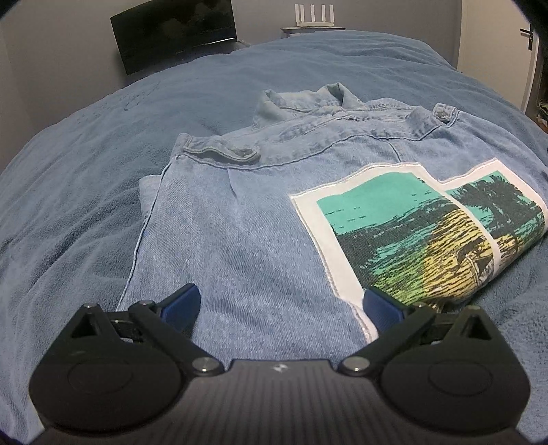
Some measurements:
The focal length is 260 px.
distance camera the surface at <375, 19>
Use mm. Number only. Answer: 1491
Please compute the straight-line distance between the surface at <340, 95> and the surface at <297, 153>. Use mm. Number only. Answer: 208
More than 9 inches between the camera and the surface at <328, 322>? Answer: No
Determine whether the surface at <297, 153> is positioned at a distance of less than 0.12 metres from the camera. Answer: No
